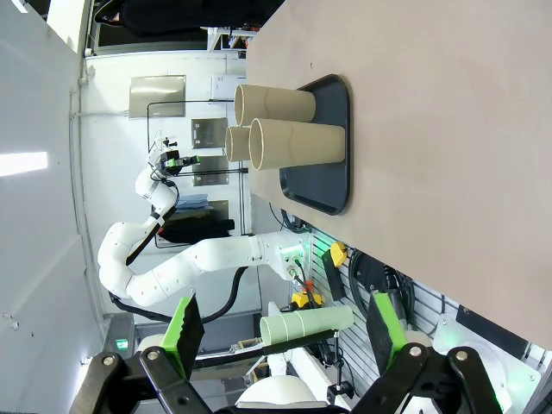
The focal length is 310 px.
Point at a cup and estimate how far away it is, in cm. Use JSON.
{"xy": [255, 101], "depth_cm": 57.0}
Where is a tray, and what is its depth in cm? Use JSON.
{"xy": [321, 185], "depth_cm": 64.0}
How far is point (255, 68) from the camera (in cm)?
103.8
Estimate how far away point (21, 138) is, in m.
2.089
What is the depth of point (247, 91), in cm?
56.4
